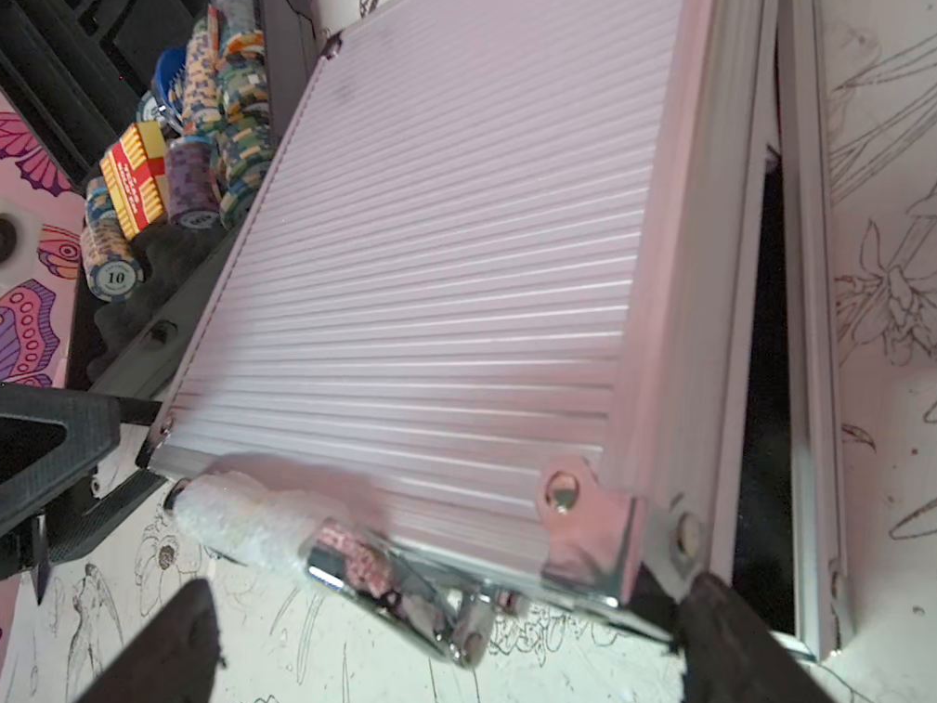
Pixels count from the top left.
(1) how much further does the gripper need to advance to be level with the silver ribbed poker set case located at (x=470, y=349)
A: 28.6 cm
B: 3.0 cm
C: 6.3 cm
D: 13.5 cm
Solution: C
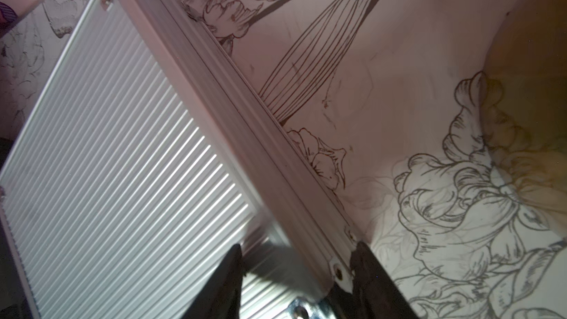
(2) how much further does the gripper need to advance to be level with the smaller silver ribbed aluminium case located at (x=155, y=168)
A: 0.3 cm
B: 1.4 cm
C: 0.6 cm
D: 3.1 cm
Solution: D
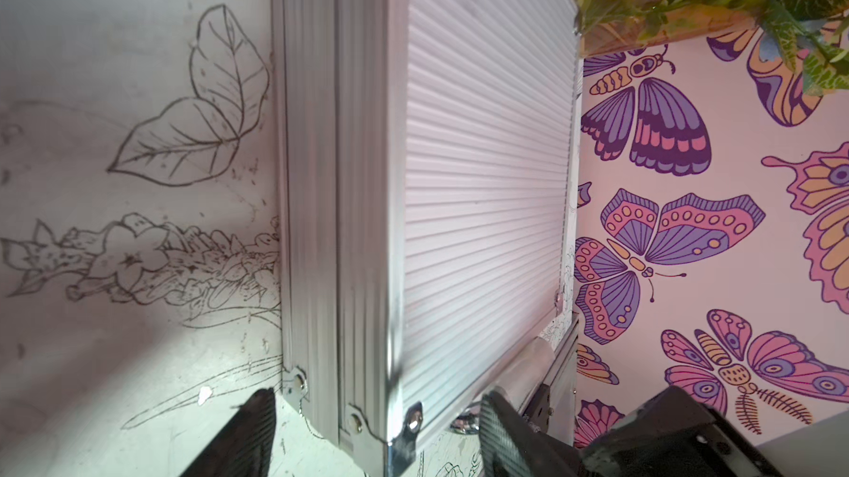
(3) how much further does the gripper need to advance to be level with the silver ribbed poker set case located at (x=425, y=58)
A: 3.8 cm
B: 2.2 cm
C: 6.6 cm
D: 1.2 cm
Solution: A
